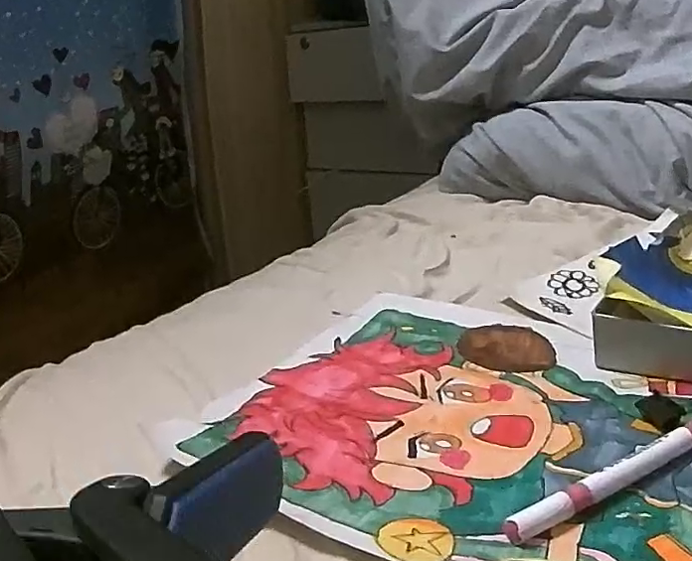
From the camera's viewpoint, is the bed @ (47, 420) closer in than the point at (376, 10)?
yes
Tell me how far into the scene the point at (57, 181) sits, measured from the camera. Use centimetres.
Around 97.1 centimetres.
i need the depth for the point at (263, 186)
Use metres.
Somewhere near 1.343 metres.
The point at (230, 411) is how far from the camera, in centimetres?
I'd say 41.0 centimetres.
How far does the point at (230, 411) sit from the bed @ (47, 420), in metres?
About 0.123 metres, straight-line.
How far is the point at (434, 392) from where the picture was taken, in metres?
The point at (434, 392) sits about 0.422 metres away.
